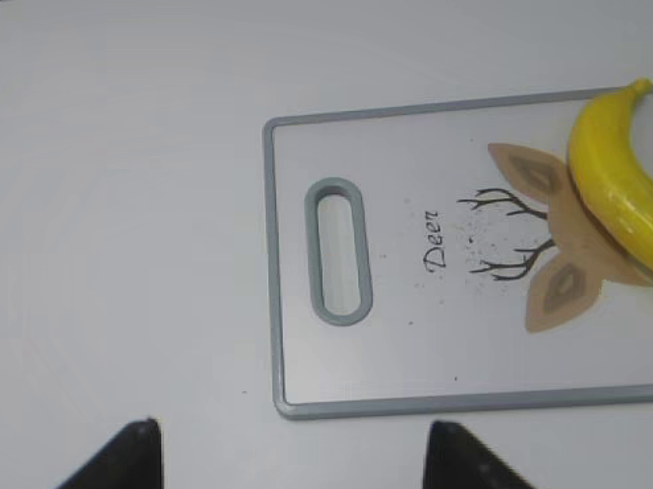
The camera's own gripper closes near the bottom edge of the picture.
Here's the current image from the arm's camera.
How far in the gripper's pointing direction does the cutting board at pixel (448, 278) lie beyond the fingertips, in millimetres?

About 300 mm along the axis.

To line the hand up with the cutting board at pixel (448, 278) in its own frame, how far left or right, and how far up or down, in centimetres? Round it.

Move 11 cm right and 6 cm down.

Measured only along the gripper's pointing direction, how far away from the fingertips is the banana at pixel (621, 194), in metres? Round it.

The banana at pixel (621, 194) is 0.30 m ahead.

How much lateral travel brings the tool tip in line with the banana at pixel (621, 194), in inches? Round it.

Close to 8 in right.

